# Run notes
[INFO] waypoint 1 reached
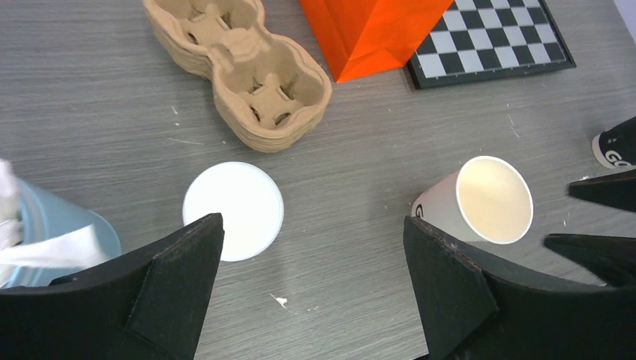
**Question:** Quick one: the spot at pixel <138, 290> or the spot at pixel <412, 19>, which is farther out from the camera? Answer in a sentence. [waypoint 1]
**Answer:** The farther one is the spot at pixel <412, 19>.

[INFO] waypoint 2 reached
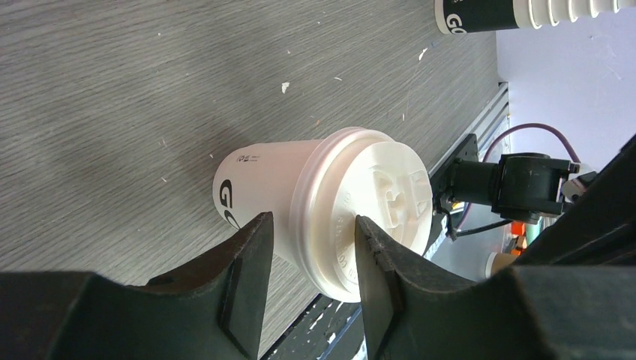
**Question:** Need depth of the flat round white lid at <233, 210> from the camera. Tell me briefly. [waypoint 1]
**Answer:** Roughly 30.0cm from the viewpoint.

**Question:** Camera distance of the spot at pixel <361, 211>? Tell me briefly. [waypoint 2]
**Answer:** 15.1cm or so.

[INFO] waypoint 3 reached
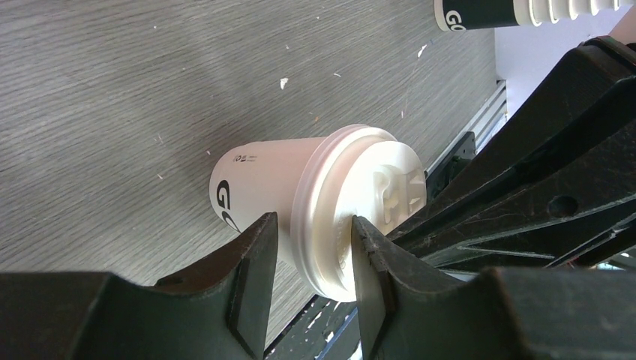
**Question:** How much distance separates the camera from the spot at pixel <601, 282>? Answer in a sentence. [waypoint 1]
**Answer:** That's 45.4cm.

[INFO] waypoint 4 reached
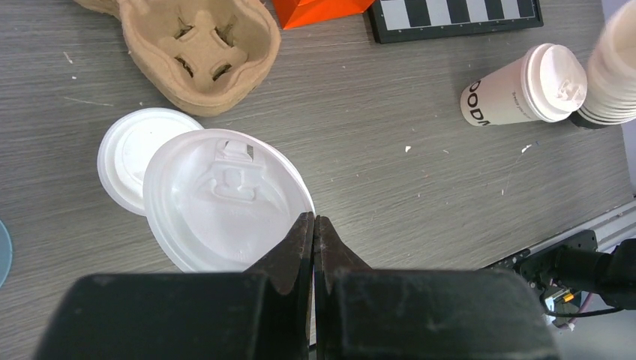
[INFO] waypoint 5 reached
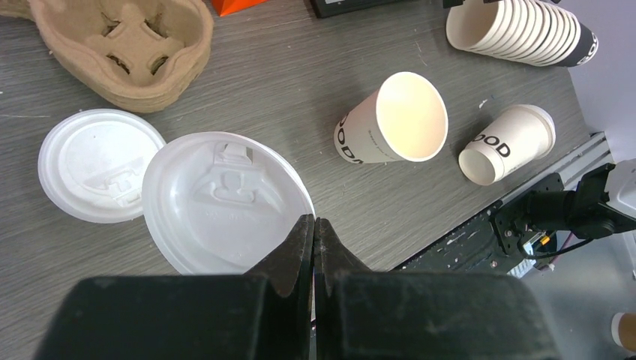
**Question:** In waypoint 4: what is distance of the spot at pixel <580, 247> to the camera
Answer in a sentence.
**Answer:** It's roughly 54.3cm from the lens.

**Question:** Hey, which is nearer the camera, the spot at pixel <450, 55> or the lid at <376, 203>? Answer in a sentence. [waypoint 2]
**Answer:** The lid at <376, 203> is closer.

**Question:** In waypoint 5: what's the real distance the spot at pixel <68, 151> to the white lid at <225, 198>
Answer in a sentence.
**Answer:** I get 18.5cm.

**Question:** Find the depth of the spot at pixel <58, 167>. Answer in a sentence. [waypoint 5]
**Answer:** The spot at pixel <58, 167> sits about 24.8cm away.

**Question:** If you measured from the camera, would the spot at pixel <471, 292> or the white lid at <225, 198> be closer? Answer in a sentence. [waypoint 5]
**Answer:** The spot at pixel <471, 292> is nearer the lens.

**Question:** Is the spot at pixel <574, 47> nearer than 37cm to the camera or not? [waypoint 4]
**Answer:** no

